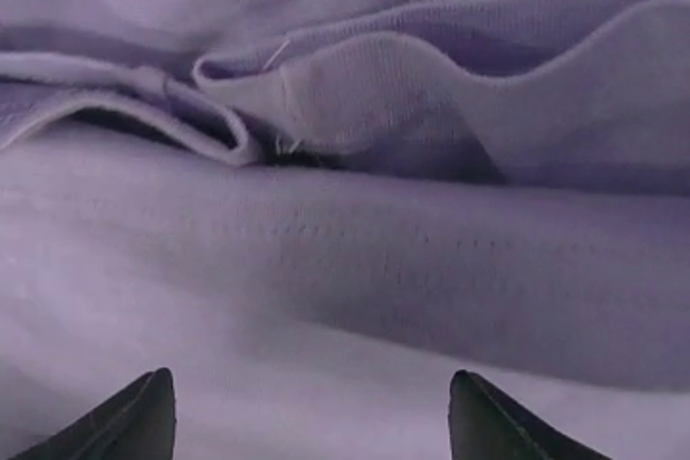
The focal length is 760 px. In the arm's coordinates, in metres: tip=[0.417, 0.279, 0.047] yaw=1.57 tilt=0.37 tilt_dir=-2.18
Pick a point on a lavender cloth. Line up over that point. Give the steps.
Lavender cloth: at (594, 68)
Going straight down, the gripper lands at: (335, 328)
Error right in the picture ≈ 0.041 m
Error up in the picture ≈ 0.061 m
Picture right, in the arm's axes = (cos(yaw), sin(yaw)) = (cos(1.57), sin(1.57)) = (0.001, 1.000)
Picture up, in the arm's axes = (-sin(yaw), cos(yaw)) = (-1.000, 0.001)
Move = error right × picture right + error up × picture up = 0.041 × (0.001, 1.000) + 0.061 × (-1.000, 0.001) = (-0.061, 0.041) m
Goal = tip + move = (0.417, 0.279) + (-0.061, 0.041) = (0.356, 0.320) m
Distance to move = √((-0.061)² + 0.041²) = 0.073 m
Already lined up (within 0.02 m)? 0.073 ≥ 0.02, so no
